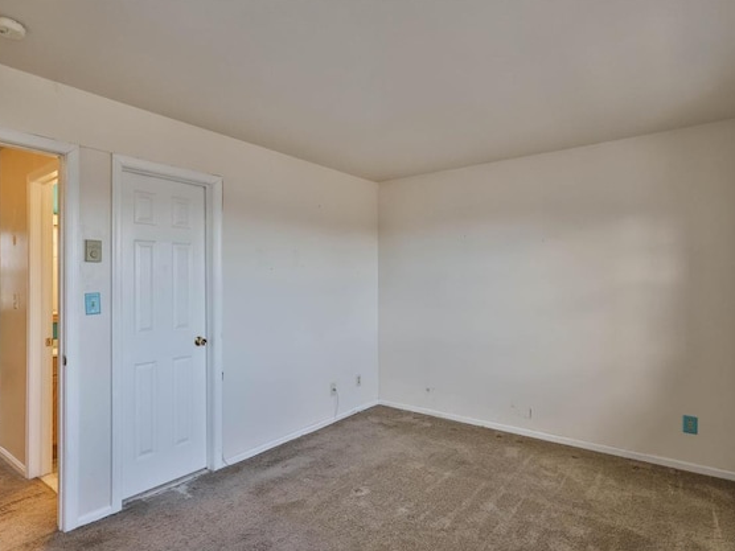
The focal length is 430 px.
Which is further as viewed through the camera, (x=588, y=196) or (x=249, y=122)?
(x=588, y=196)

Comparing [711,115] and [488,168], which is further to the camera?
[488,168]

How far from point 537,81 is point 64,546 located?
11.4 ft

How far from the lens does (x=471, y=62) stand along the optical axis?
2.15m

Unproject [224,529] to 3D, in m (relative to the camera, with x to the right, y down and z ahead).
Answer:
(-0.79, 1.40, 2.38)

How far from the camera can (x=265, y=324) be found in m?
3.52

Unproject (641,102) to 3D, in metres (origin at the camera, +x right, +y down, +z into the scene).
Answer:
(1.68, -1.06, 2.68)

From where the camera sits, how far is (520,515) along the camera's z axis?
99.6 inches

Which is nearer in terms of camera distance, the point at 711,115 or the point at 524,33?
the point at 524,33

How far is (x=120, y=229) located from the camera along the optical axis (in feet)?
8.57

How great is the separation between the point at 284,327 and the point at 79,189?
6.01 feet

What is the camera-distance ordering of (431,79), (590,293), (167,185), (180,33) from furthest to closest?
1. (590,293)
2. (167,185)
3. (431,79)
4. (180,33)

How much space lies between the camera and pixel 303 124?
2995 millimetres

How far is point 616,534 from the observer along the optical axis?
235 centimetres

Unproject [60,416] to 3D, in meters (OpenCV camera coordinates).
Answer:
(-1.71, 0.79, 2.39)

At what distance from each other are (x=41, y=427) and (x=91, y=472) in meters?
0.93

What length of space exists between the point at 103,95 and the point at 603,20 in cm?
260

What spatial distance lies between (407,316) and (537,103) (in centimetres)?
249

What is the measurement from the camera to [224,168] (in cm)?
321

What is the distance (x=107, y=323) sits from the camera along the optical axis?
2532 millimetres

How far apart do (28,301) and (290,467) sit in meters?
2.21

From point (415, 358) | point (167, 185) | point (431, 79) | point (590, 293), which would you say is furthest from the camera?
point (415, 358)

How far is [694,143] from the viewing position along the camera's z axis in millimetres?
3107
